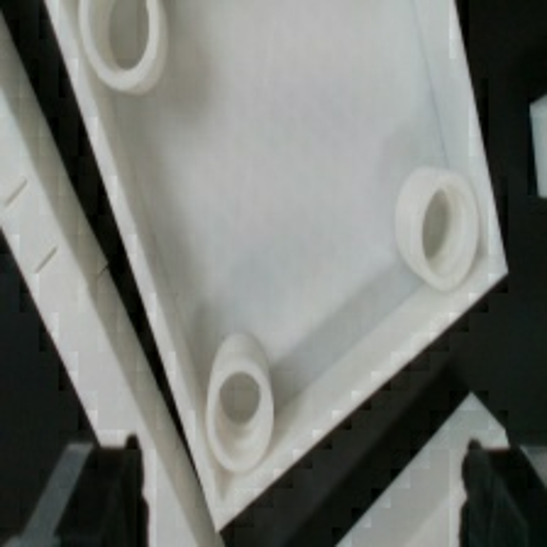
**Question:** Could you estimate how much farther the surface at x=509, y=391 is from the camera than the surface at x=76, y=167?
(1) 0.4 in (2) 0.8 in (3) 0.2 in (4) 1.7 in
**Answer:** 4

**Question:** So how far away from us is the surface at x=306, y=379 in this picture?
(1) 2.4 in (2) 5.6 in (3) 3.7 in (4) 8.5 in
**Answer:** 4

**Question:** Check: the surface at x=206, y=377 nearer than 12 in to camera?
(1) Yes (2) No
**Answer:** 1

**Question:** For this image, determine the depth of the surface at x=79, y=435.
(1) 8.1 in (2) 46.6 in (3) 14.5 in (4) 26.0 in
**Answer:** 1

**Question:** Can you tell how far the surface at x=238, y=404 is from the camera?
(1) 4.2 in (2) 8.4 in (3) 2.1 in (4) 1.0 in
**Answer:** 2

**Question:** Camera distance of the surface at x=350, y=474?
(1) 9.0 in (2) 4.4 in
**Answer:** 1

